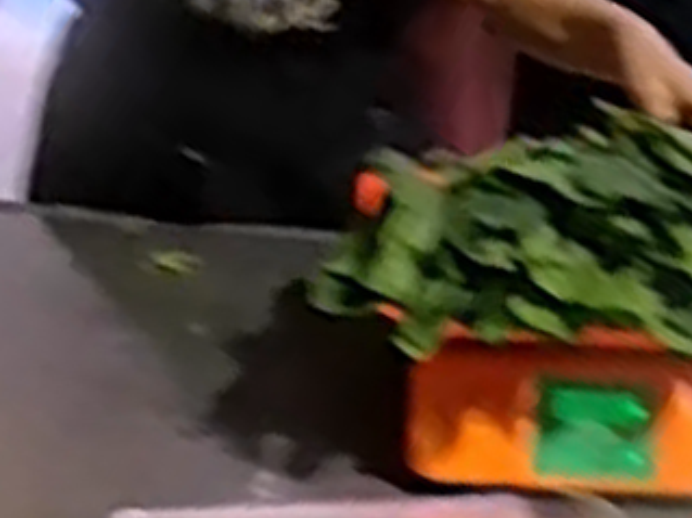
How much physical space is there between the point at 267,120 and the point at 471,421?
0.393 m

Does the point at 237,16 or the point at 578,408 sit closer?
the point at 578,408

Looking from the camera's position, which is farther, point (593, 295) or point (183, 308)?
point (183, 308)

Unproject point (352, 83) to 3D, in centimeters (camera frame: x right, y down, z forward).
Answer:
(0.6, -13.6, 129.9)

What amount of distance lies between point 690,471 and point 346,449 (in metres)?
0.222

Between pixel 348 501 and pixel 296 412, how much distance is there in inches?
4.36

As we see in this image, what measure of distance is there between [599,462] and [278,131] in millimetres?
432

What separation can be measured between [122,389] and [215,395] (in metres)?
0.062

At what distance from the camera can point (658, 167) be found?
3.417ft

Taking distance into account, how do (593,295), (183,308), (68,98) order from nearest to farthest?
(593,295) < (183,308) < (68,98)

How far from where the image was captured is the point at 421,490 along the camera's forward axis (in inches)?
41.05

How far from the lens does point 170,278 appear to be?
127.7cm

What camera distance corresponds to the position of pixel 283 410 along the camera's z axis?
3.665 feet

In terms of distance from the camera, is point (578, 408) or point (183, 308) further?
point (183, 308)

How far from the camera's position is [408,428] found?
1.027m

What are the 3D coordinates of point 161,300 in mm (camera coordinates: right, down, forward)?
(-137, 32, 1255)

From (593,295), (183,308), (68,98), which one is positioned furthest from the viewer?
(68,98)

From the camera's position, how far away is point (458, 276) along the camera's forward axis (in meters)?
0.950

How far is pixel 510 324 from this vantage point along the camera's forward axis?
3.097 feet

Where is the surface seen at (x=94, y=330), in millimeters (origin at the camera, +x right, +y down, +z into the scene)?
(-179, 52, 1206)

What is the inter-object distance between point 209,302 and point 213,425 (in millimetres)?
177

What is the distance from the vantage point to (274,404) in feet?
3.692

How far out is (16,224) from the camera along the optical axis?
1.364m
